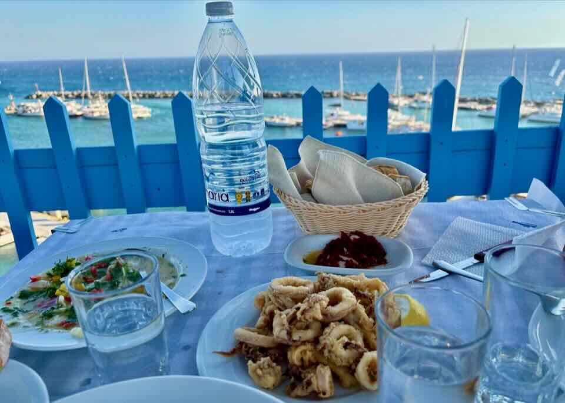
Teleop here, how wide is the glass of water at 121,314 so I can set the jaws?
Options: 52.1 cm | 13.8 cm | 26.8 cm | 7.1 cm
7.1 cm
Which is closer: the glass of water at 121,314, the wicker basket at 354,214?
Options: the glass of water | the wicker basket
the glass of water
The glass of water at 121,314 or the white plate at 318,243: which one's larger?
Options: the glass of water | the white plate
the white plate
